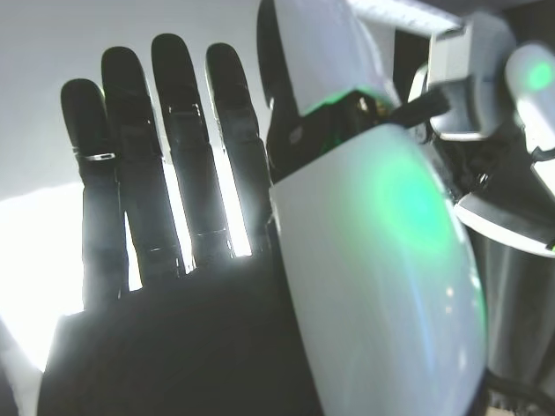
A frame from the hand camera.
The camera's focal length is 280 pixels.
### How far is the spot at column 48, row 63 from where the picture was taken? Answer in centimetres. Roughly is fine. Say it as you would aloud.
Twenty-seven centimetres

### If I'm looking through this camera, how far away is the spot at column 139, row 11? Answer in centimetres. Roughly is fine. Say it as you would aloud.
Twenty-nine centimetres

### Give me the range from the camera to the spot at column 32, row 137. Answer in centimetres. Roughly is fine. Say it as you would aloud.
Twenty-eight centimetres

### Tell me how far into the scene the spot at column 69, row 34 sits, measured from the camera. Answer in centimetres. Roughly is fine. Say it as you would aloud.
Twenty-seven centimetres

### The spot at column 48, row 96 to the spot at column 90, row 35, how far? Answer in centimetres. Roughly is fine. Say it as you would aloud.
Seven centimetres

